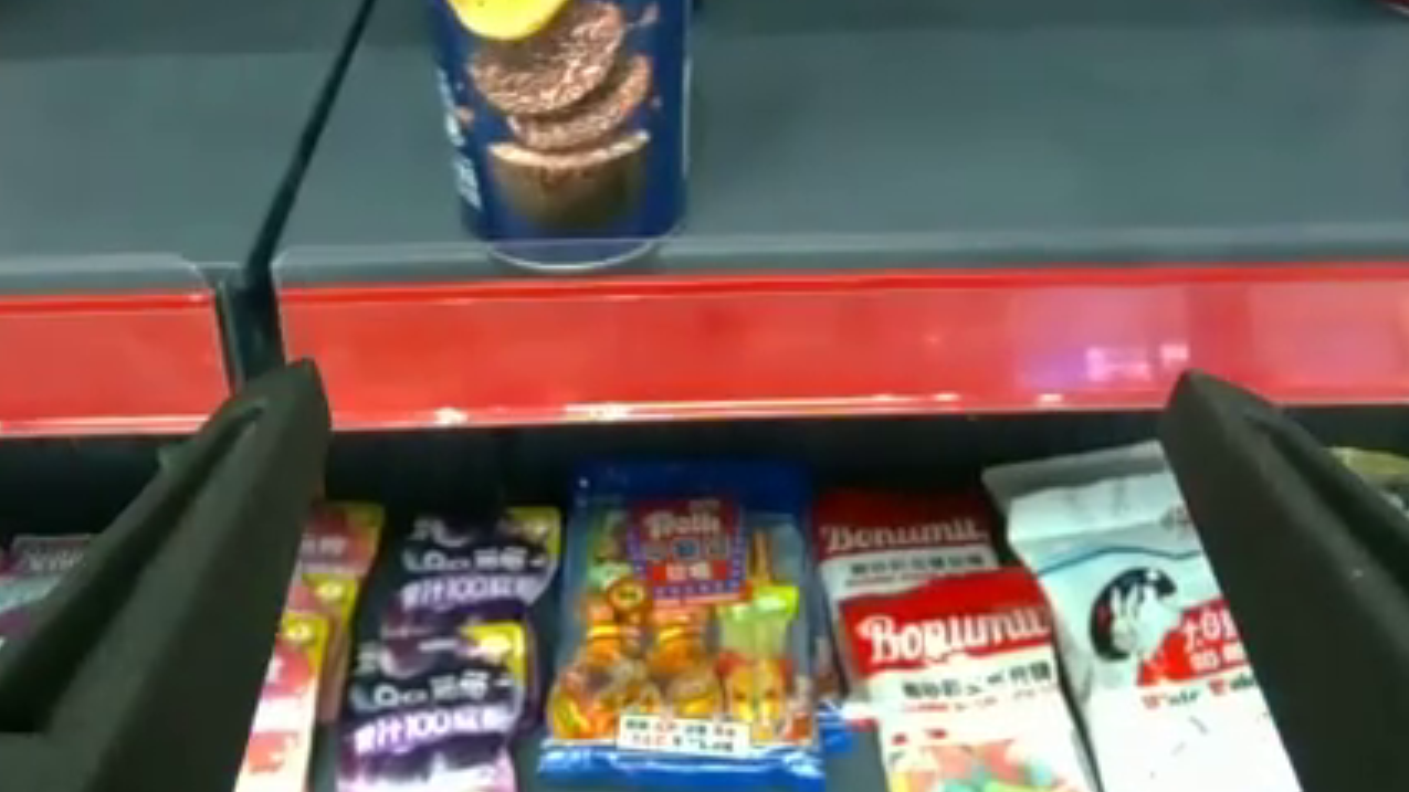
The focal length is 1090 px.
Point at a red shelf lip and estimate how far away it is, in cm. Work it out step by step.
Position in the image: (1360, 333)
Opposite edges: (1006, 271), (1009, 410)
Span in pixels = √((1009 - 1006)² + (410 - 271)²) = 139 px
Physical span ≈ 3.9 cm
Distance = focal length × physical span / span in pixels = 1090 × 3.9 / 139 = 30.6 cm
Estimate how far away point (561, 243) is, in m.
0.289
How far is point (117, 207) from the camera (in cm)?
32.4
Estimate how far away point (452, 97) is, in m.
0.275
